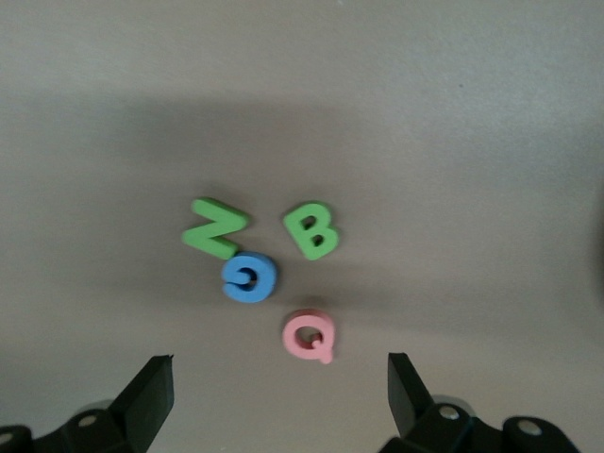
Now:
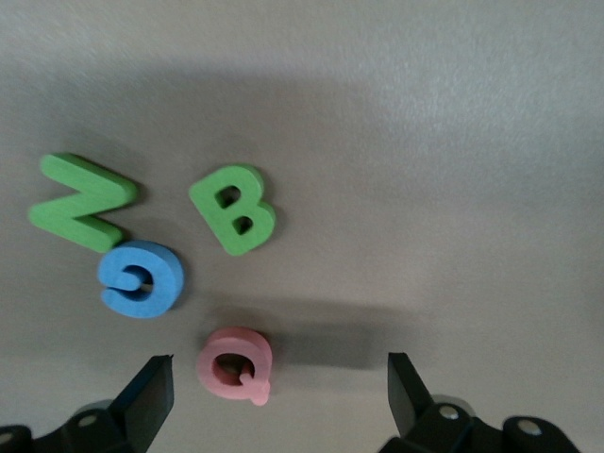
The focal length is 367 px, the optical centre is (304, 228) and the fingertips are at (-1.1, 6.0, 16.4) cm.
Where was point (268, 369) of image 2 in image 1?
[332, 336]
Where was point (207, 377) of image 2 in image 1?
[290, 344]
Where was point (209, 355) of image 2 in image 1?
[292, 328]
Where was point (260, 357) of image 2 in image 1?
[326, 328]
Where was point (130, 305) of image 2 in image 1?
[242, 294]
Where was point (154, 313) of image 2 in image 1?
[257, 299]
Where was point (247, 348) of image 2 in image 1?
[318, 322]
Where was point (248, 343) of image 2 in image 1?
[318, 318]
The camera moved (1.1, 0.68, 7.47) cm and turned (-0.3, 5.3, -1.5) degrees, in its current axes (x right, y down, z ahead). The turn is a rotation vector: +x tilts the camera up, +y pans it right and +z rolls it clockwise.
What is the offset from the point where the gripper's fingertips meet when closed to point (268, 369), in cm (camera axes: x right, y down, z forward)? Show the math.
In image 1: (332, 336)
Lens distortion: small
Corrected for the turn = (332, 336) rotated by (0.3, -5.3, 1.5) degrees = (295, 334)
Parallax in y = 334 - 369 = -35 px
Pixels from centre = 334 - 228 = 106 px
Depth = (focal length * move down - pixels from centre * move ahead) / parallax = (367 * 0.68 - 106 * 7.47) / (-35) = (249.56 - 791.82) / (-35) = -542.26 / (-35) = 15.5 cm
Right of the camera = (x - centre x) * depth / focal length = (268 - 304) * 15.5 / 367 = -1.5 cm
Down from the camera = (y - centre y) * depth / focal length = (369 - 228) * 15.5 / 367 = 6.0 cm
From the fingertips = (right, down, depth) - fingertips = (-1.5, 6.0, 15.5) - (-1.1, 6.0, 16.4) = (-0.4, 0.0, -0.9) cm
Is that point where the fingertips would close? yes
